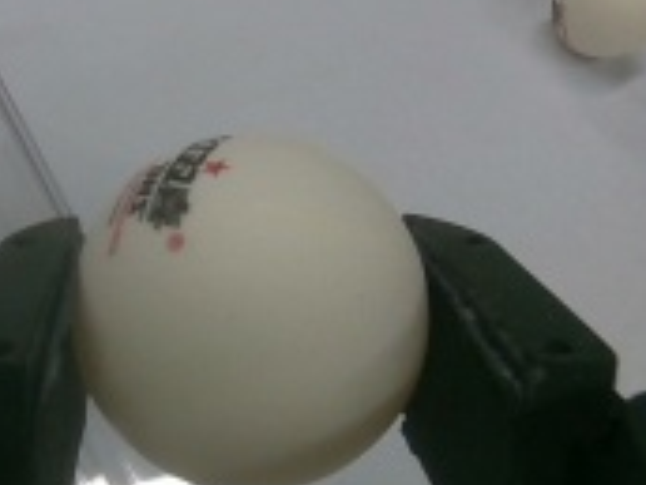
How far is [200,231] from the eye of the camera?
0.07 metres

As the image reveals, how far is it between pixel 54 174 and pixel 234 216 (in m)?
0.20

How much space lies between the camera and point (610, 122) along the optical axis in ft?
1.07

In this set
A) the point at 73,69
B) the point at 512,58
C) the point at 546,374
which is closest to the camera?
the point at 546,374

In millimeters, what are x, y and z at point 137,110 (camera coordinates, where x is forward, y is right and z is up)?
(270, -63, 45)

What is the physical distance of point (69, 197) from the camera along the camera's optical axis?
24.6 centimetres

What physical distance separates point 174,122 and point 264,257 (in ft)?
0.70

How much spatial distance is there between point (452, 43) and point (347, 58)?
0.04 metres

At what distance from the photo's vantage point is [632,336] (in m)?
0.27

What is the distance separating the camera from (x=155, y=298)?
0.234 ft

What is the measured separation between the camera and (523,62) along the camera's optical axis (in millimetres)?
333

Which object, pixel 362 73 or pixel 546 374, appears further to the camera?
pixel 362 73

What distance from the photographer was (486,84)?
321mm

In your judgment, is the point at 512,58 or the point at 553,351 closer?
the point at 553,351

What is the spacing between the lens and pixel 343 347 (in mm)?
72

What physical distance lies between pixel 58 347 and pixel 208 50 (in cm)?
22.8

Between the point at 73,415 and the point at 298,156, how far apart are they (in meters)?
0.04

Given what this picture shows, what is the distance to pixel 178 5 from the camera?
0.30 metres

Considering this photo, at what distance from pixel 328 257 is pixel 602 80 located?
11.54 inches

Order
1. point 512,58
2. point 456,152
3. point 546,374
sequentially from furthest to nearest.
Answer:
point 512,58 > point 456,152 > point 546,374

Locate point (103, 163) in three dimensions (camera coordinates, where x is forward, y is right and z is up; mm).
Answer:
(256, -71, 26)

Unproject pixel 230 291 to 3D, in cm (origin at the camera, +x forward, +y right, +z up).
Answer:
(6.8, -0.8, -0.4)

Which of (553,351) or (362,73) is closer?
(553,351)
